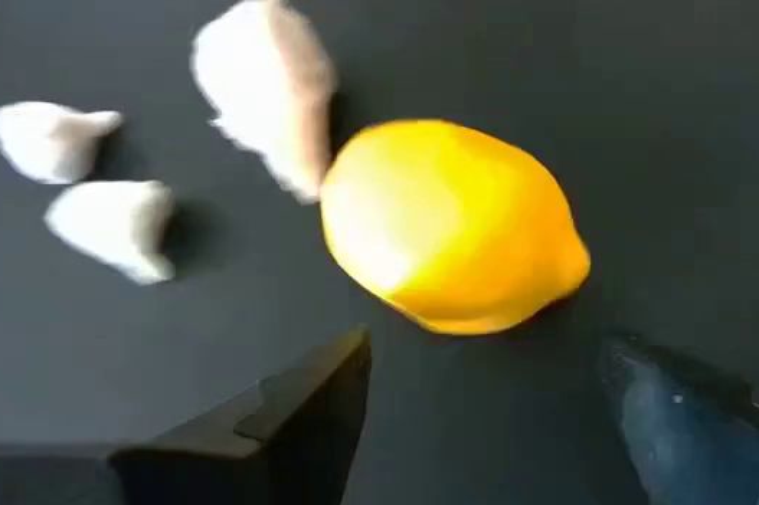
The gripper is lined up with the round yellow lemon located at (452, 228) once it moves one centimetre left and three centimetres up.
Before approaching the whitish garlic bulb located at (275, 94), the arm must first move seven centimetres left and six centimetres up.
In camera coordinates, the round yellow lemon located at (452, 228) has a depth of ten centimetres.
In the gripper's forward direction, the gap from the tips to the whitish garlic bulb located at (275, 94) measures six centimetres.
